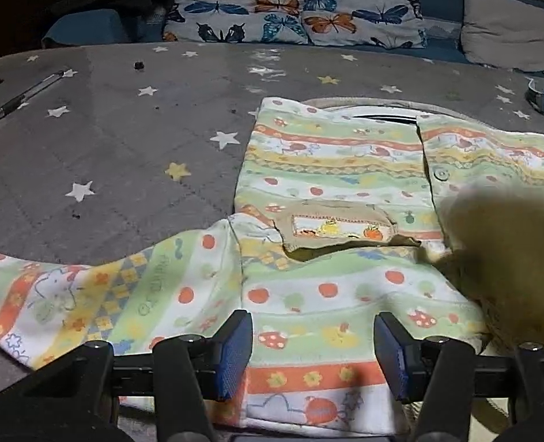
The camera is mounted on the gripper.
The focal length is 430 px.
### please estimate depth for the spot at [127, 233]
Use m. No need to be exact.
Approx. 0.26 m.

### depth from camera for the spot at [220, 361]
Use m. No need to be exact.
Approx. 0.10 m.

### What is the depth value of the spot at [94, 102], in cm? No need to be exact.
Approx. 41 cm.

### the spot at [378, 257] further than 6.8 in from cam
Yep.

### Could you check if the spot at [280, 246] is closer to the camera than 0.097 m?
Nope.

